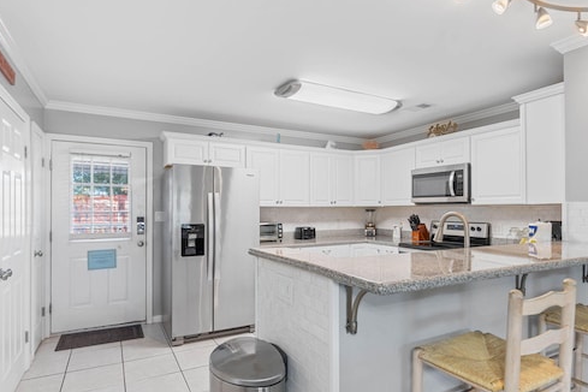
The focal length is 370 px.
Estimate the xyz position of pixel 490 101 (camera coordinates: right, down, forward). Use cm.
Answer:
(195, -94, 368)

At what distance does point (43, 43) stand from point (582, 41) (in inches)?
137

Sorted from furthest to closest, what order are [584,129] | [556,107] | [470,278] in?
[556,107]
[584,129]
[470,278]

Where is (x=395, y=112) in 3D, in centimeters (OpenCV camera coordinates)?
(110, -90, 401)

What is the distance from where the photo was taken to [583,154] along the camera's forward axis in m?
2.34

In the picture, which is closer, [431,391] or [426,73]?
[431,391]

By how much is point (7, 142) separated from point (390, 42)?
102 inches

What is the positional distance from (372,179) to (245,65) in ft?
8.90

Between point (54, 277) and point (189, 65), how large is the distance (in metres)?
2.62

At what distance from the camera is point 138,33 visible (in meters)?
2.33

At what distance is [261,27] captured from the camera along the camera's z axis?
7.36ft

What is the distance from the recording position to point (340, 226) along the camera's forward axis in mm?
5253

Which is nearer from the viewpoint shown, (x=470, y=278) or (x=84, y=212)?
(x=470, y=278)

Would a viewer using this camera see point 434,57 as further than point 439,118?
No

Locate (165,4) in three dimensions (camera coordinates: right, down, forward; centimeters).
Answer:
(-69, -102, 201)

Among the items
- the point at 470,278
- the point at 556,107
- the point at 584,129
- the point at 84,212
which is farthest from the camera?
the point at 84,212

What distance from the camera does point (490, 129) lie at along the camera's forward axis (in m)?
3.55

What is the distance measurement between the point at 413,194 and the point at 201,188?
2.44 meters

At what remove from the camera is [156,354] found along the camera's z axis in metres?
3.30

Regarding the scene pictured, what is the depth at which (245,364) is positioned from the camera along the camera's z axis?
5.20 feet

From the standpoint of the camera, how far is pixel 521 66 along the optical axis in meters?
2.81

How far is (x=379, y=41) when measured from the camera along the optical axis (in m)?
2.40

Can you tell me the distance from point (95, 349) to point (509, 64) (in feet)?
13.9
